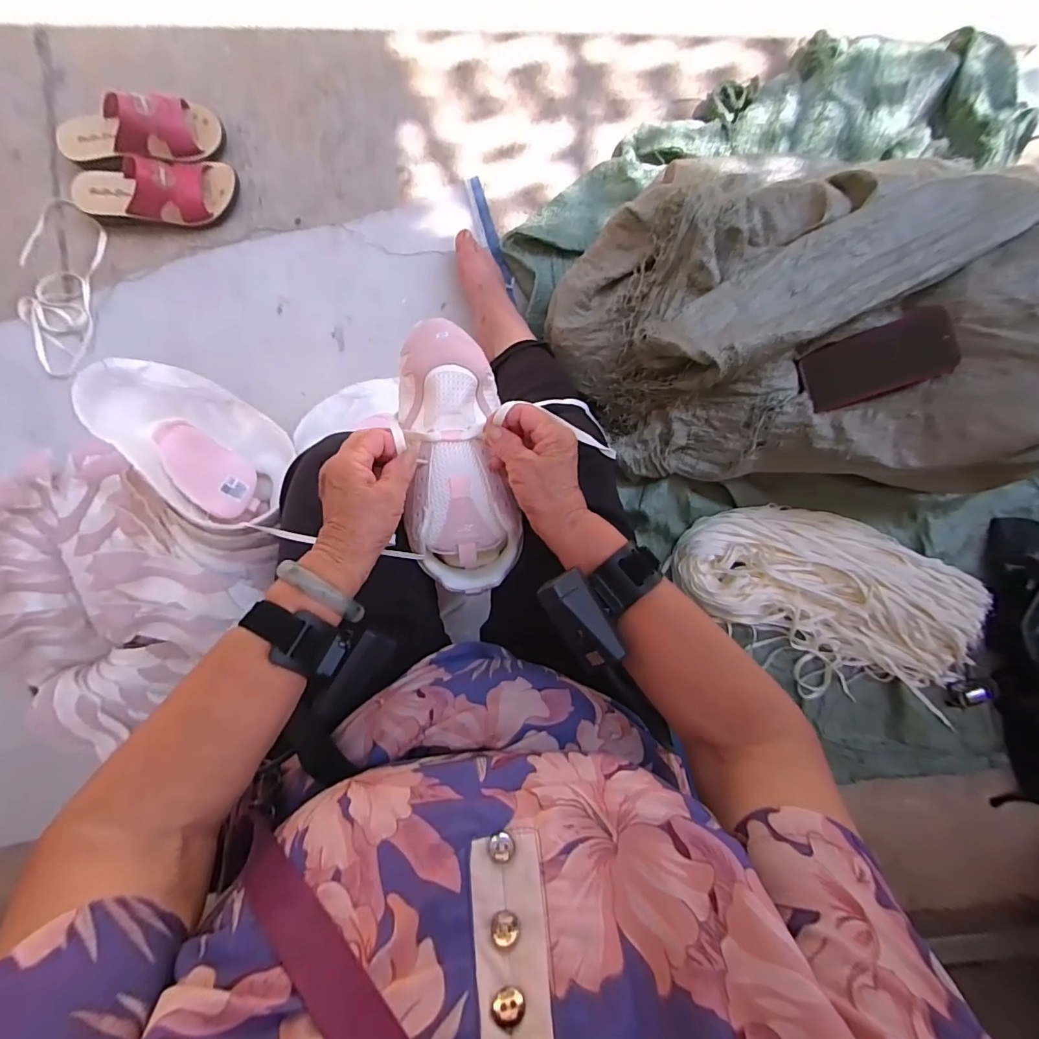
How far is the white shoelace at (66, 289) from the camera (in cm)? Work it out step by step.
Edges: (70, 201), (44, 372)
Actual size ≈ 26.4 cm
Size in the image = √((70 − 44)² + (372 − 201)²) = 173 px
Focal length ≈ 480 px
Distance from the camera = focal length × actual size / size in the image = 480 × 26.4 / 173 = 73.2 cm
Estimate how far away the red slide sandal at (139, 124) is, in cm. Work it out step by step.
Edges: (55, 133), (223, 127)
Actual size ≈ 25.3 cm
Size in the image = √((223 − 55)² + (133 − 127)²) = 168 px
Distance from the camera = focal length × actual size / size in the image = 480 × 25.3 / 168 = 72.3 cm
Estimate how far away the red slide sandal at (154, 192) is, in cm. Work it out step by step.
Edges: (70, 185), (236, 196)
Actual size ≈ 24.8 cm
Size in the image = √((236 − 70)² + (196 − 185)²) = 166 px
Distance from the camera = focal length × actual size / size in the image = 480 × 24.8 / 166 = 71.7 cm
